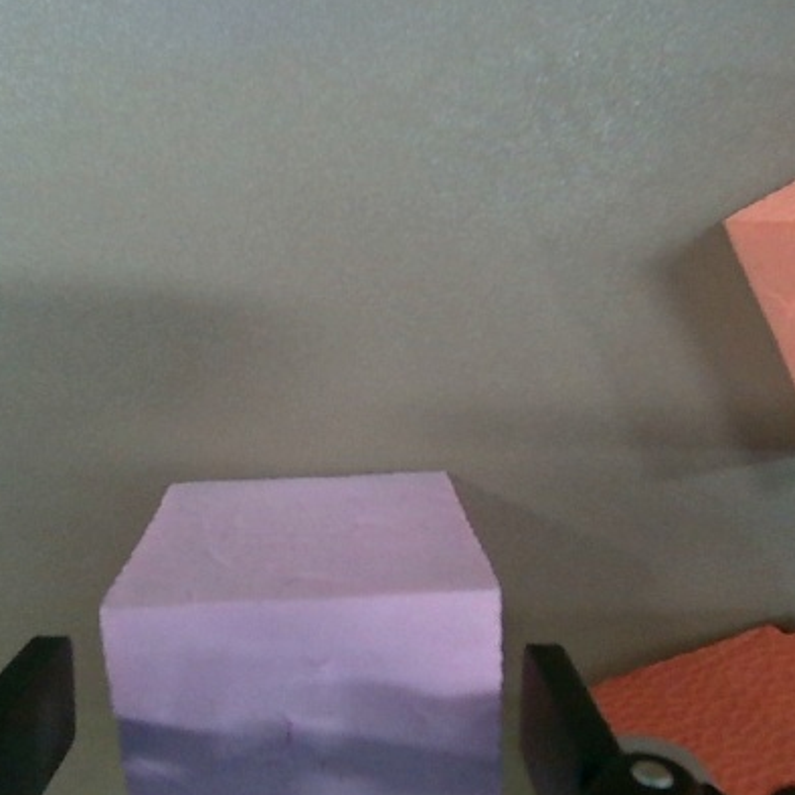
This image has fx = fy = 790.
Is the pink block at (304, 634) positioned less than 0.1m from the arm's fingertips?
Yes.
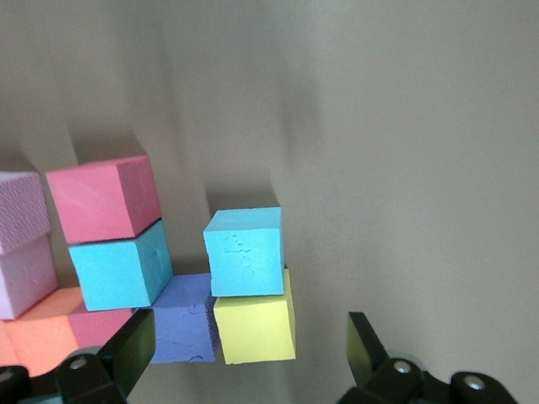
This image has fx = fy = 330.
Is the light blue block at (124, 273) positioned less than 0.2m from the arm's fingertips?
Yes.
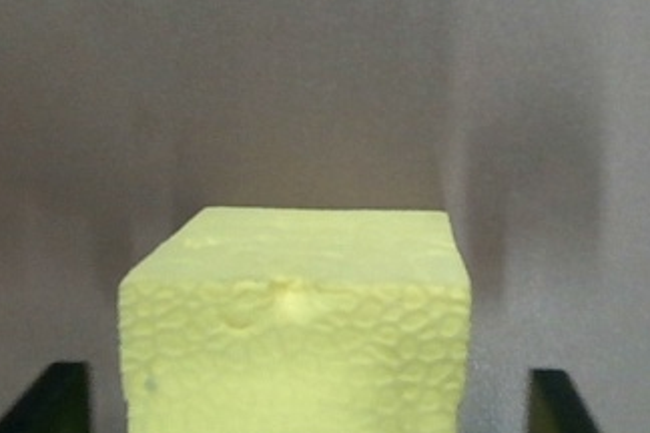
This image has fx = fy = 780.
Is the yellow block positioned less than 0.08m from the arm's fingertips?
Yes.
